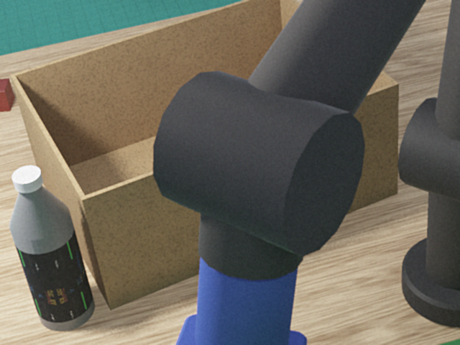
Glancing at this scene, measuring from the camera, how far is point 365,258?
3.722 feet

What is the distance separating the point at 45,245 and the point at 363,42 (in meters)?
0.507

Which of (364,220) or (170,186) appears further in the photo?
(364,220)

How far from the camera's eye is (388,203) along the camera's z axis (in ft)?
3.965

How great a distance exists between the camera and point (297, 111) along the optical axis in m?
0.578

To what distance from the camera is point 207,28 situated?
1315 millimetres

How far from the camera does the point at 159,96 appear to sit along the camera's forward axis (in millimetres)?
1341

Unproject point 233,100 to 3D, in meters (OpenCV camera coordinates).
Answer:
(0.002, -0.046, 0.595)

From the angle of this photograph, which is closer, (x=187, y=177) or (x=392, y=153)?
(x=187, y=177)

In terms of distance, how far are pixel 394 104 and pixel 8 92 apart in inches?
25.24

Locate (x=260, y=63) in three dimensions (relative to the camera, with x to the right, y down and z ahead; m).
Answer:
(0.021, -0.073, 0.632)

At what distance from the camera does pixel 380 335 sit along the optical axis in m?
1.037

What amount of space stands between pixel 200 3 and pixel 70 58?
2328 millimetres

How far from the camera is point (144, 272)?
110.0 cm

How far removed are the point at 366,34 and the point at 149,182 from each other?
45.7cm

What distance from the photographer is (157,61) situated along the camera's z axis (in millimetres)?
1308

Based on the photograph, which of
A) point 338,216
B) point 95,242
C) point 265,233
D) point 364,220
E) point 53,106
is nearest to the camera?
point 265,233
